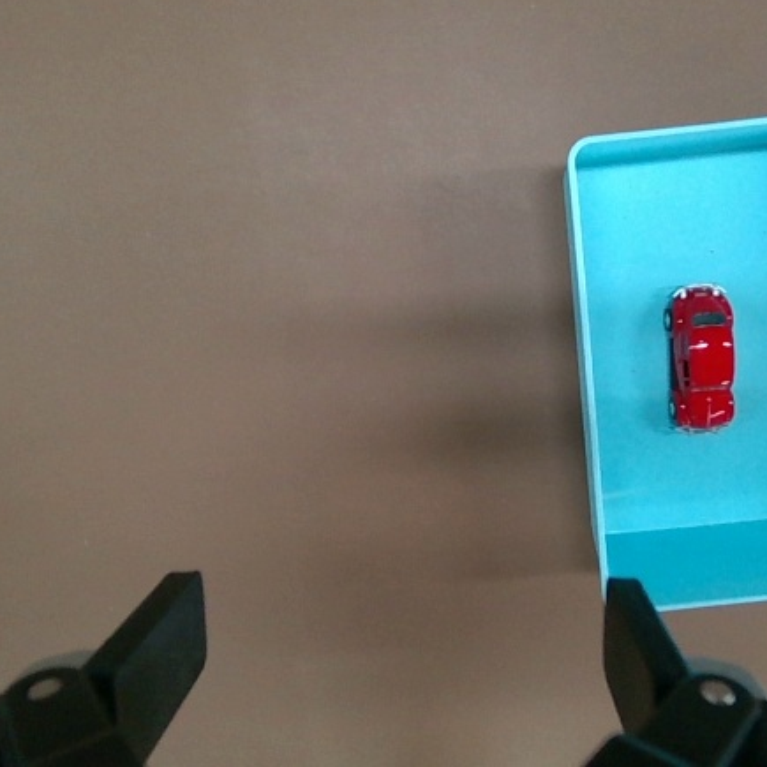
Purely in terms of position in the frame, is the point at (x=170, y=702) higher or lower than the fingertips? lower
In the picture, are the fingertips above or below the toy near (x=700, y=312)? below
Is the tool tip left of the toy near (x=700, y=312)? yes
